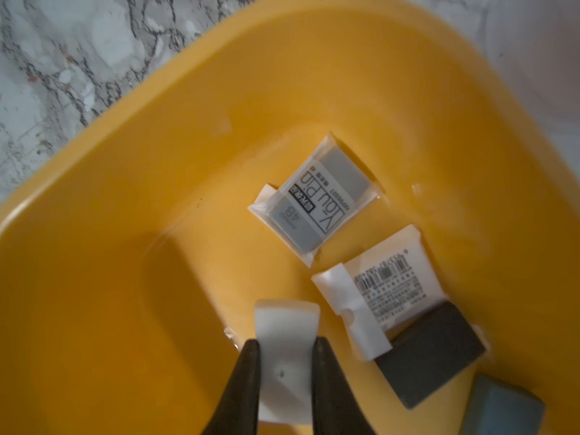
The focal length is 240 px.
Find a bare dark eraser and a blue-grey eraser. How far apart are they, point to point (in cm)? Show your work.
Bare dark eraser: pixel (438, 346), depth ≈ 11.2 cm
Blue-grey eraser: pixel (504, 410), depth ≈ 10.9 cm
Difference in the image plane ≈ 3.7 cm
Depth difference = 11.2 - 10.9 = 0.3 cm
Straight-line distance = sqrt(difference in the image plane^2 + depth difference^2) = sqrt(3.7^2 + 0.3^2) = 3.7 cm
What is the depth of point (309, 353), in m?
0.091
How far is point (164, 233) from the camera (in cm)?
12.4
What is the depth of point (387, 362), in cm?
11.4
